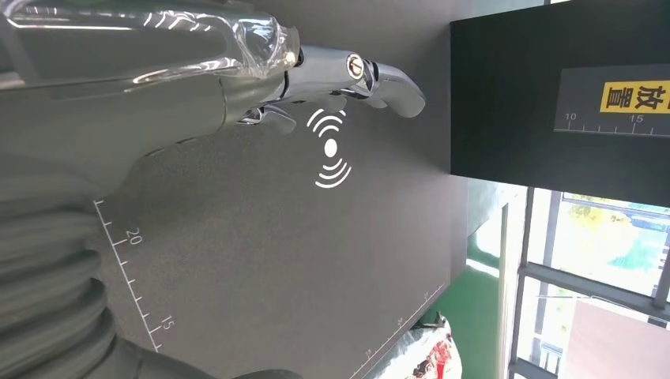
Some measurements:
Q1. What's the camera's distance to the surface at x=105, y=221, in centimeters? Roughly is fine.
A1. approximately 14 cm

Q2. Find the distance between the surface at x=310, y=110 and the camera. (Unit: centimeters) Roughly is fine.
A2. approximately 21 cm

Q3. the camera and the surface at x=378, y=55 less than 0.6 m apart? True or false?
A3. true

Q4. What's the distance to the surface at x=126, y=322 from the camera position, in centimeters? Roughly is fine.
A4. approximately 15 cm

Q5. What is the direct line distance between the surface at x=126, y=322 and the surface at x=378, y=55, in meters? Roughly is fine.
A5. approximately 0.22 m

